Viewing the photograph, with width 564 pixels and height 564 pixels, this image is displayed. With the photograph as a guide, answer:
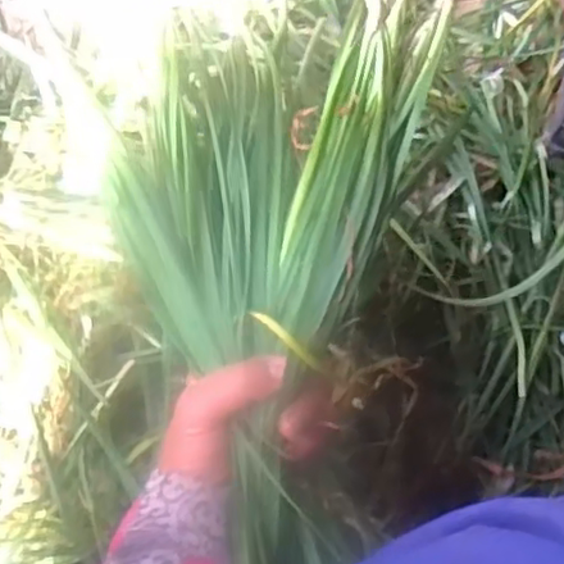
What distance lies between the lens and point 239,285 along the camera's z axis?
0.44 metres

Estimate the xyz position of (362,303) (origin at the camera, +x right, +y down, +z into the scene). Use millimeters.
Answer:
(64, 17, 640)

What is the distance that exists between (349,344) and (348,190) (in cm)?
22.8

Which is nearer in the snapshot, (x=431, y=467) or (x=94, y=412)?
(x=94, y=412)

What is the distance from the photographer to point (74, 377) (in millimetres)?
569

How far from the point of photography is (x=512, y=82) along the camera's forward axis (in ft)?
2.69

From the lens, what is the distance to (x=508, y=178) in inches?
30.16

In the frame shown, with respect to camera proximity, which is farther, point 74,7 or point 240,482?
point 74,7

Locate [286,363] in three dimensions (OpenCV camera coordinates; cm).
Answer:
(0.2, 4.3, 42.0)

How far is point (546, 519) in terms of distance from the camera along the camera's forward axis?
36.9 centimetres

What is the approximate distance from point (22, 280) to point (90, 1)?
19.97 inches

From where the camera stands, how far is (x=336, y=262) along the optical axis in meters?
0.42

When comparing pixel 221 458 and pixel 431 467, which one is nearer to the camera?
pixel 221 458

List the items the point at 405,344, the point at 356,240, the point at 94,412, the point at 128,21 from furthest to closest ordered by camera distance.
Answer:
the point at 128,21
the point at 405,344
the point at 94,412
the point at 356,240

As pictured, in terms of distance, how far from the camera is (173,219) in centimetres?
45.6

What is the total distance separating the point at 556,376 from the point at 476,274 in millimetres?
115

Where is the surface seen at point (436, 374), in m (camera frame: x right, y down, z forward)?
(0.130, 0.079, 0.671)

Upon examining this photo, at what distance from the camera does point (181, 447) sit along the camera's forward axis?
435 millimetres

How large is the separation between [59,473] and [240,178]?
0.26 metres

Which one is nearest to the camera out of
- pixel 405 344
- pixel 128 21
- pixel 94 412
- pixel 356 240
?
pixel 356 240

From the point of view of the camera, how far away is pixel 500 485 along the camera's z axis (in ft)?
2.28

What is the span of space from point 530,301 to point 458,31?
328 mm

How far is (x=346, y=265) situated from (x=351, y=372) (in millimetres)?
213
